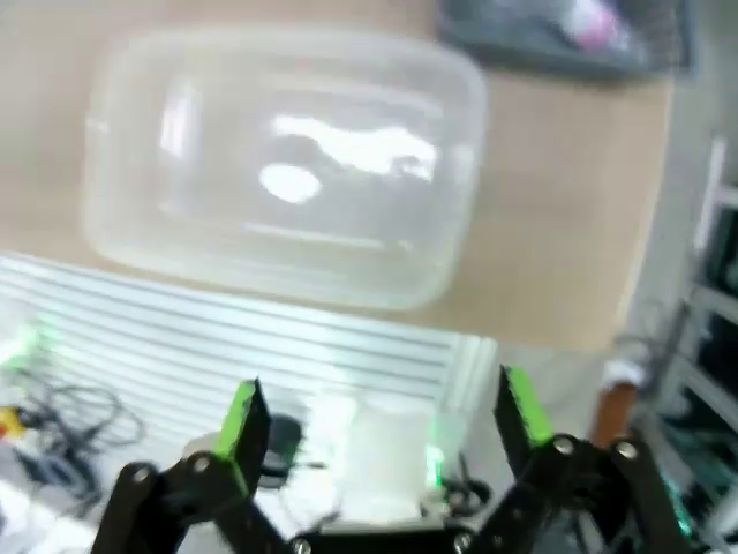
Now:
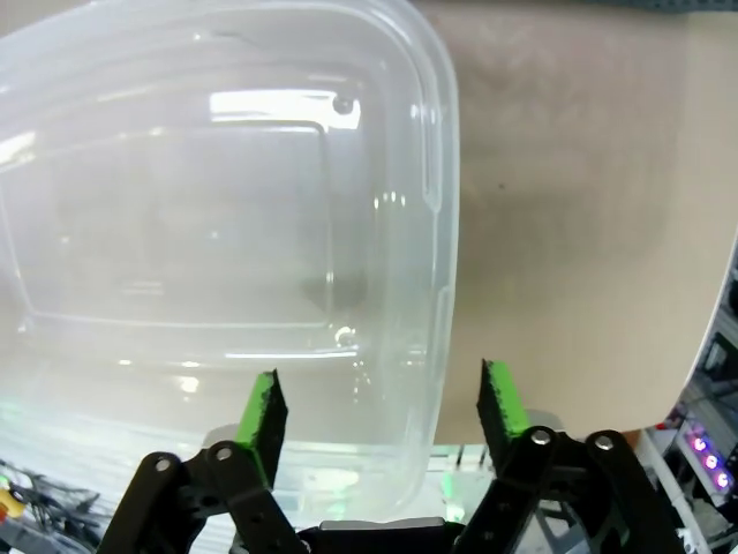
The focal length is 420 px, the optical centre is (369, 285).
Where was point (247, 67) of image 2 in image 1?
[379, 82]
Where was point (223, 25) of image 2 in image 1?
[370, 58]
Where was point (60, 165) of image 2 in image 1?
[248, 106]
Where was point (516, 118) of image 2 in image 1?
[508, 131]
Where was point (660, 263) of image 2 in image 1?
[590, 226]
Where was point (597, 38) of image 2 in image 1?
[557, 96]
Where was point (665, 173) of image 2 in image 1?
[593, 172]
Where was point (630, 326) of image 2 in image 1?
[571, 264]
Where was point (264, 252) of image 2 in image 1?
[368, 179]
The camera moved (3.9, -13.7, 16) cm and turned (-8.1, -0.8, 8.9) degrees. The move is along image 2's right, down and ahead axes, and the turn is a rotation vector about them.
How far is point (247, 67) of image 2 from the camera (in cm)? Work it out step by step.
Same point in image 1: (379, 82)
Lens distortion: too large to triangulate
Estimated depth ≈ 17.7 cm
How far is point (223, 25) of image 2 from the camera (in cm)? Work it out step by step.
Same point in image 1: (370, 58)
Lens distortion: too large to triangulate
Estimated depth ≈ 16.8 cm
